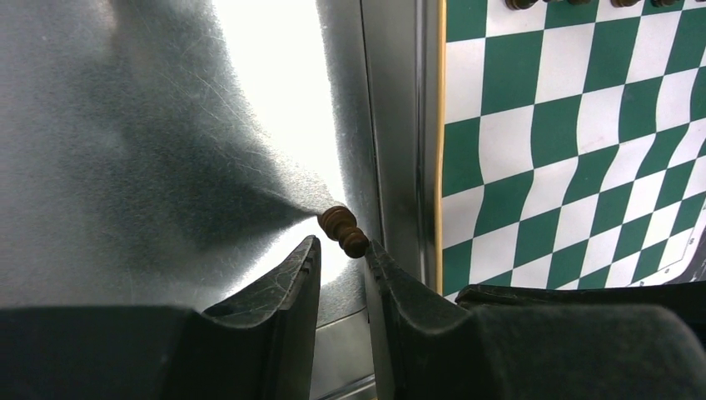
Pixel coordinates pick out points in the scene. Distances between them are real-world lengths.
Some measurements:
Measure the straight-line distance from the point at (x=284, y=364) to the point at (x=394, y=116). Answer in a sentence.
The point at (x=394, y=116) lies at a distance from the point at (x=284, y=364) of about 12.2 cm.

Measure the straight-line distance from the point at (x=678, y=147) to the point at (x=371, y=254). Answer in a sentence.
The point at (x=371, y=254) lies at a distance from the point at (x=678, y=147) of about 28.3 cm.

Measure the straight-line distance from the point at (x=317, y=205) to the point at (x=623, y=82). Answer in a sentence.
The point at (x=623, y=82) lies at a distance from the point at (x=317, y=205) of about 20.2 cm.

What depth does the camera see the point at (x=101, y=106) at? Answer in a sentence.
The depth of the point at (x=101, y=106) is 11.8 cm.

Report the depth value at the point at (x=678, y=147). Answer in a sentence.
The depth of the point at (x=678, y=147) is 26.3 cm.

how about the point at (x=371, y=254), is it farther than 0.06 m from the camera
Yes

